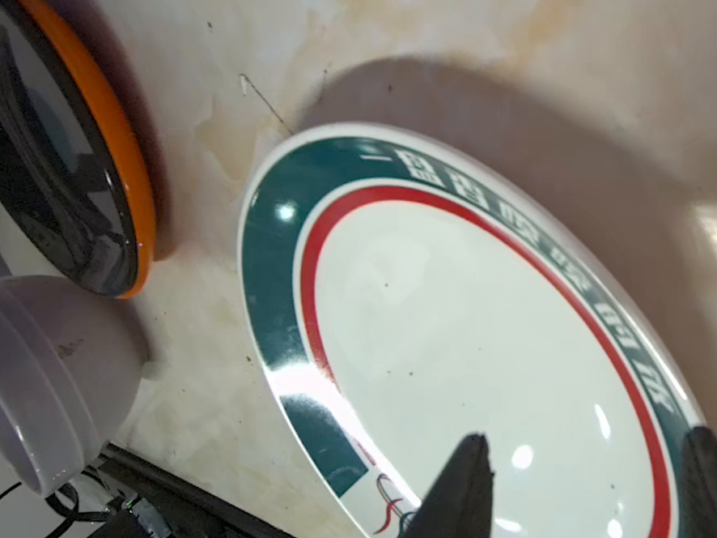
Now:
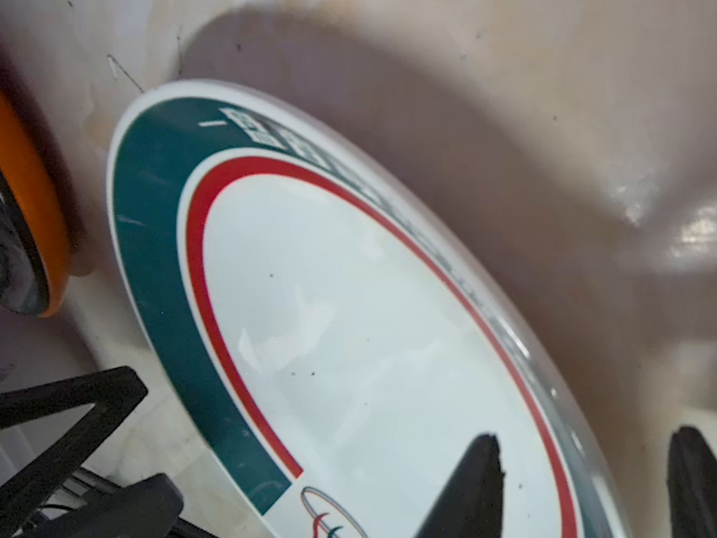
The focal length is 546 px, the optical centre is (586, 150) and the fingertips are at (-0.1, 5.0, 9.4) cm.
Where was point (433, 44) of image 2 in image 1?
[593, 115]
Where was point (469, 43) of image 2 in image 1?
[629, 119]
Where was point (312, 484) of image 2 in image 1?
[389, 472]
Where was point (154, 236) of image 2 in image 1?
[280, 243]
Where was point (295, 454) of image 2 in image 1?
[377, 445]
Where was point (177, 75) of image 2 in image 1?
[324, 106]
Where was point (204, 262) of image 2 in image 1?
[317, 270]
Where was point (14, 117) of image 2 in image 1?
[122, 115]
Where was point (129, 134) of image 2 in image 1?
[287, 158]
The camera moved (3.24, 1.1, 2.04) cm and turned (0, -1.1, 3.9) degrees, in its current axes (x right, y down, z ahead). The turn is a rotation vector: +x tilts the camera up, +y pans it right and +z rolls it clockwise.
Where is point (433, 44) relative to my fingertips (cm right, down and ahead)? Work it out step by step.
Same point in image 1: (593, 115)
Lens distortion: small
With the camera's turn undone = (593, 115) rotated by (0, 1.1, -3.9) degrees = (601, 114)
Parallax in x = 601 - 433 = 168 px
Pixels from centre = 601 - 586 = 15 px
Depth = (focal length * move right - pixels from centre * move ahead) / parallax = (546 * 3.24 - 15 * 2.04) / 168 = (1769.04 - 30.6) / 168 = 1738.44 / 168 = 10.3 cm
Right of the camera = (x - centre x) * depth / focal length = (433 - 586) * 10.3 / 546 = -2.9 cm
Down from the camera = (y - centre y) * depth / focal length = (44 - 150) * 10.3 / 546 = -2.0 cm
Offset = (right, down, depth) - fingertips = (-2.9, -2.0, 10.3) - (-0.1, 5.0, 9.4) = (-2.8, -7.0, 0.9) cm
Between the fingers? no
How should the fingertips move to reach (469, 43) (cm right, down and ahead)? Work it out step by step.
Same point in image 1: (629, 119)
Lens distortion: small
With the camera's turn undone = (629, 119) rotated by (0, 1.1, -3.9) degrees = (637, 116)
Parallax in x = 637 - 469 = 168 px
Pixels from centre = 637 - 586 = 51 px
Depth = (focal length * move right - pixels from centre * move ahead) / parallax = (546 * 3.24 - 51 * 2.04) / 168 = (1769.04 - 104.04) / 168 = 1665 / 168 = 9.9 cm
Right of the camera ≈ -2.1 cm
Down from the camera ≈ -1.8 cm
Offset = (right, down, depth) - fingertips = (-2.1, -1.8, 9.9) - (-0.1, 5.0, 9.4) = (-2.0, -6.8, 0.5) cm
Between the fingers? no
